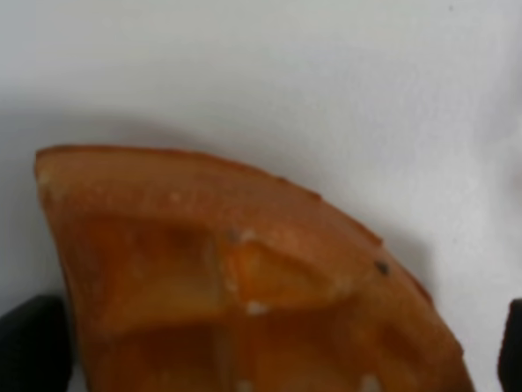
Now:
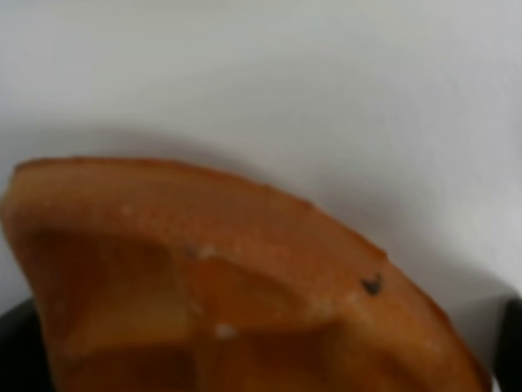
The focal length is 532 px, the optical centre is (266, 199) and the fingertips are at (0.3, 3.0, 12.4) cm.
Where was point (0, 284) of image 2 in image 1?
[2, 282]
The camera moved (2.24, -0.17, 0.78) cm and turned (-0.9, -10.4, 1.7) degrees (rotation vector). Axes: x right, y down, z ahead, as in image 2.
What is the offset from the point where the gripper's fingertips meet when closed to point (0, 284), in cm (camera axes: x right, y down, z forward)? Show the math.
Same point in image 1: (2, 282)
Lens distortion: small
Without the rotation = (2, 282) rotated by (0.9, 10.4, -1.7) degrees = (116, 274)
Shift in x = 116 − 0 = 116 px
Pixels from centre = 116 − 266 = -150 px
Depth = (focal length × move right − pixels from centre × move ahead) ÷ shift = (532 × 2.24 − (-150) × 0.78) ÷ 116 = (1191.68 − (-117)) ÷ 116 = 1308.68 ÷ 116 = 11.3 cm
Right of the camera = (x − centre x) × depth ÷ focal length = (0 − 266) × 11.3 ÷ 532 = -5.7 cm
Down from the camera = (y − centre y) × depth ÷ focal length = (284 − 199) × 11.3 ÷ 532 = 1.8 cm
From the fingertips = (right, down, depth) − fingertips = (-5.7, 1.8, 11.3) − (0.3, 3.0, 12.4) = (-6.0, -1.2, -1.1) cm
Is that point where the fingertips would close? no
